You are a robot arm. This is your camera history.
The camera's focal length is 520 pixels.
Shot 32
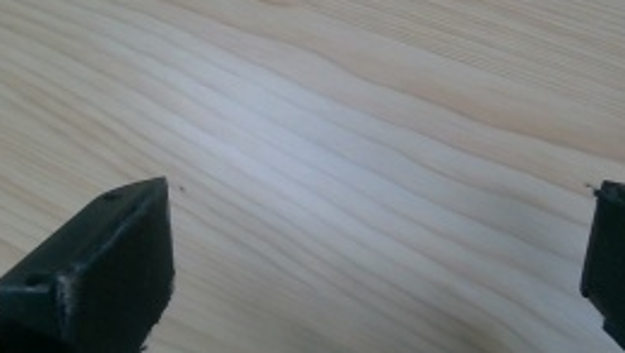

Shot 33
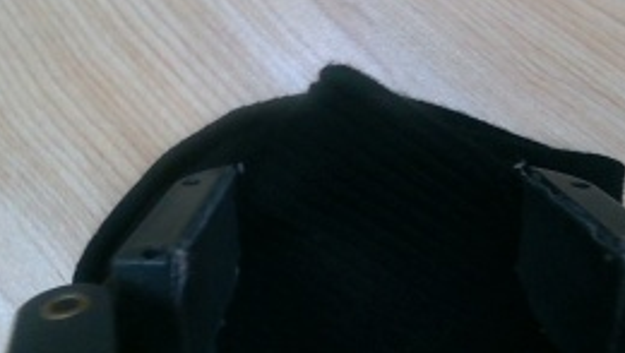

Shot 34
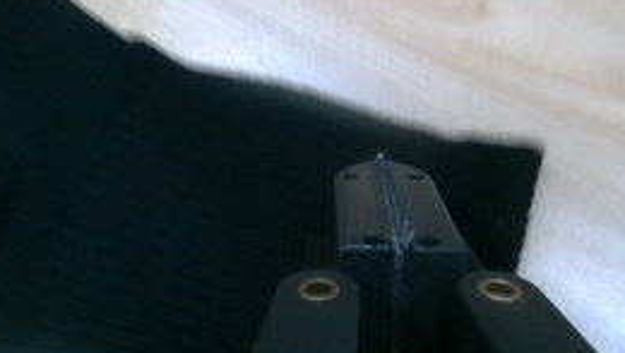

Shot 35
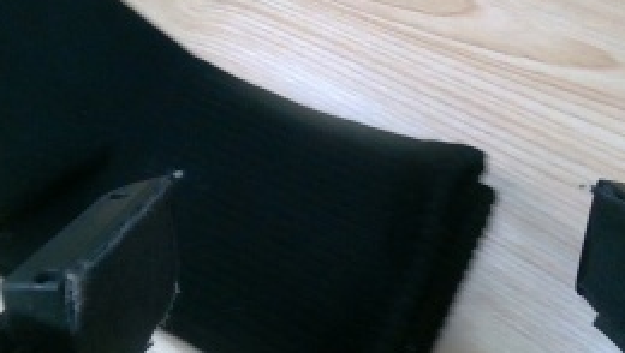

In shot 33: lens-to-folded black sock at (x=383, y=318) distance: 9.0 cm
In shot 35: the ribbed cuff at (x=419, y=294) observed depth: 13.8 cm
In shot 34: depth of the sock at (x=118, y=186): 10.5 cm
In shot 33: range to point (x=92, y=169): 12.3 cm
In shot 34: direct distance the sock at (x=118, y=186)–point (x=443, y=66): 8.5 cm
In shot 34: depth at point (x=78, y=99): 12.0 cm
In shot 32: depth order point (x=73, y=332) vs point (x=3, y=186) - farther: point (x=3, y=186)
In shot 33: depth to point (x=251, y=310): 9.3 cm
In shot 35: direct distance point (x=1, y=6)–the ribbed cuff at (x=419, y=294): 19.8 cm
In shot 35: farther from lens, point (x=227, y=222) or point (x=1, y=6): point (x=1, y=6)
